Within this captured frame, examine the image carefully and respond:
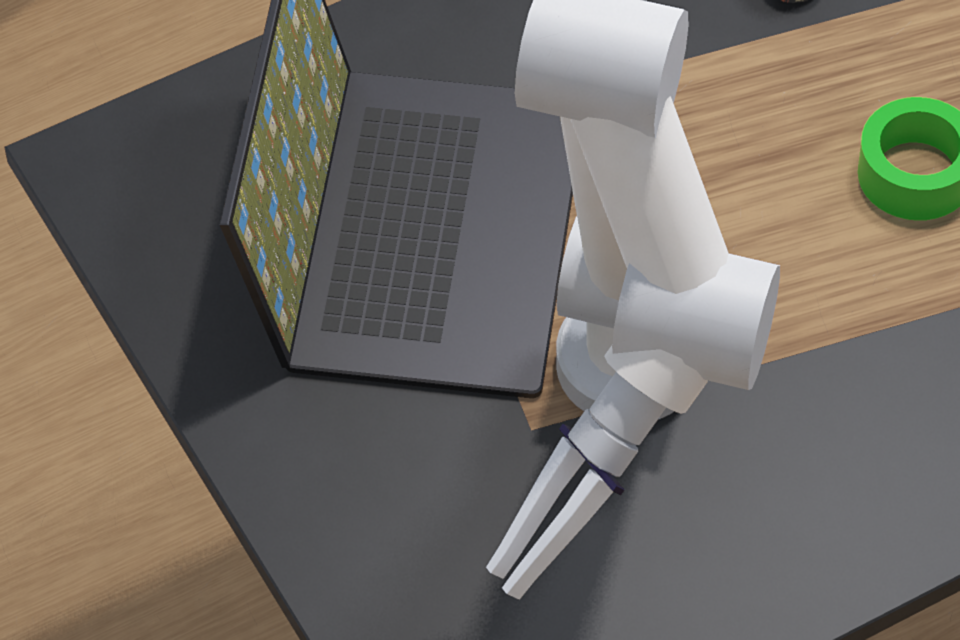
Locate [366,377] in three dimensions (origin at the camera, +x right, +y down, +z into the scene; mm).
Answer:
(-103, 52, 3139)

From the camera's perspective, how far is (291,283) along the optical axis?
10.328ft

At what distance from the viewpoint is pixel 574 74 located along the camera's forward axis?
8.427ft

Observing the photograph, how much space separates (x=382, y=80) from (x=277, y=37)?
238 mm

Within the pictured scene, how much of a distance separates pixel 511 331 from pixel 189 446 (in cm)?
31.3

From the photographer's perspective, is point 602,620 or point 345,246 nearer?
point 602,620

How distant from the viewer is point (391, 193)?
10.671ft

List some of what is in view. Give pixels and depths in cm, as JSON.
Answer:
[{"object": "laptop", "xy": [395, 218], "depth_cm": 323.6}]

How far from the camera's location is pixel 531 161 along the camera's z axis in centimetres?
327.3

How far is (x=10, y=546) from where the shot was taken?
4.107 metres

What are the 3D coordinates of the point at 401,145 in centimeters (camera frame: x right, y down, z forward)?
(-7.5, -16.6, 328.5)

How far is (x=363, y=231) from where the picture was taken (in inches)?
127.06

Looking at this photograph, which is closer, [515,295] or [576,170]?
[576,170]

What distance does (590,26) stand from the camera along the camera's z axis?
256.6cm

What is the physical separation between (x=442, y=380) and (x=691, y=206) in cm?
56.3

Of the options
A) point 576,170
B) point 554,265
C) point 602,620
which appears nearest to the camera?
point 576,170

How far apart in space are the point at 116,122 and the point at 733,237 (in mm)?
606

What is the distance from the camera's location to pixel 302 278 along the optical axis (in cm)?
318.1
